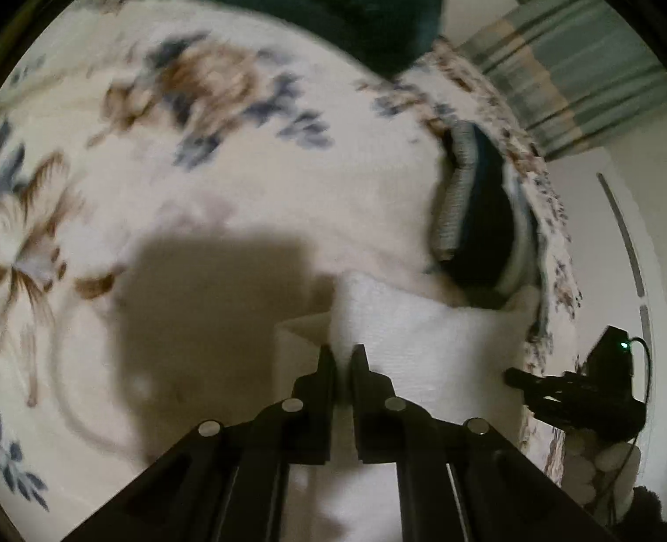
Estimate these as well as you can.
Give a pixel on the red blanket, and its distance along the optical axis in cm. There isn't a red blanket in this view.
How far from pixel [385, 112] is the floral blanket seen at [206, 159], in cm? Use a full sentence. The distance separating the floral blanket seen at [206, 159] and pixel [385, 112] is roughly 21.5 centimetres.
